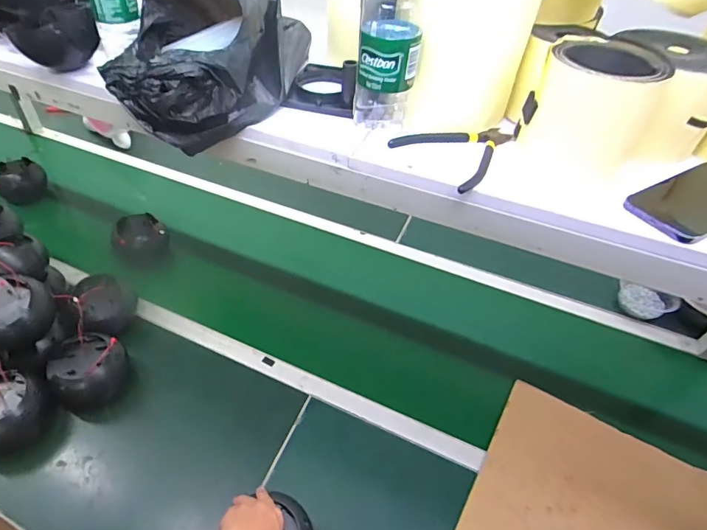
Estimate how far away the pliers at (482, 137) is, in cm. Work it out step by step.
Edges: (387, 145), (518, 134)
Real span parallel to the image plane ≈ 15.3 cm
Span in the image = sqrt((518 - 387)^2 + (145 - 134)^2) = 131 px
Focal length ≈ 440 px
Depth = focal length * real span / span in the image = 440 * 15.3 / 131 = 51.4 cm
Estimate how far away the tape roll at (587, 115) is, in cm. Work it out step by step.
Edges: (620, 40), (574, 170)
Real span parallel to the image plane ≈ 15.2 cm
Span in the image = sqrt((620 - 574)^2 + (170 - 40)^2) = 138 px
Depth = focal length * real span / span in the image = 440 * 15.2 / 138 = 48.5 cm
